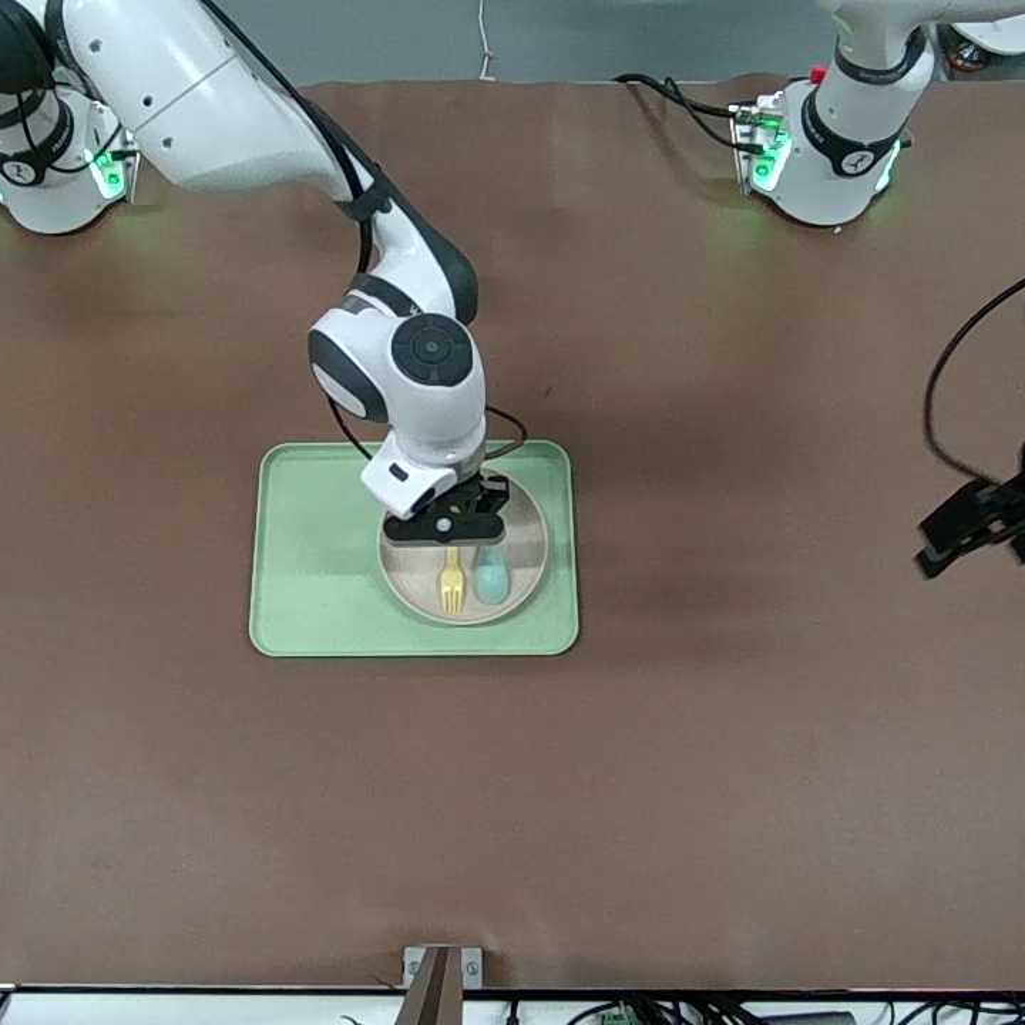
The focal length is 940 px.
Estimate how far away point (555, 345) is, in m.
1.228
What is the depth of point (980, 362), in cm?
121.0
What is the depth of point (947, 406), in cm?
118.5
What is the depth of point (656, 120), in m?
1.359
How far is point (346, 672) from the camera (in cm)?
108.2
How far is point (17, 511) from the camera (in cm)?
116.2
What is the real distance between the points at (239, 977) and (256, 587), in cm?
41.9
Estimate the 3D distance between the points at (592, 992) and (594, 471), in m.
0.582
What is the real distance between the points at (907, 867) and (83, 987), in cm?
87.3
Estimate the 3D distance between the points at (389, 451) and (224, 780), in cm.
42.5
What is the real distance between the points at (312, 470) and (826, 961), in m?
0.781
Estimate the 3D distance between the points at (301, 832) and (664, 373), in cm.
71.3
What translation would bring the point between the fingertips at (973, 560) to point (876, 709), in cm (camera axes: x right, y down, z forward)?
6.9, 18.3, 30.8
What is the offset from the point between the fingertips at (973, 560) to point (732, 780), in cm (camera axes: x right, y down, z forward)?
-10.0, 25.6, 28.4
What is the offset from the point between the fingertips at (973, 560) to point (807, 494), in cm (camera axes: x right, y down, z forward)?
3.1, -6.0, 40.5
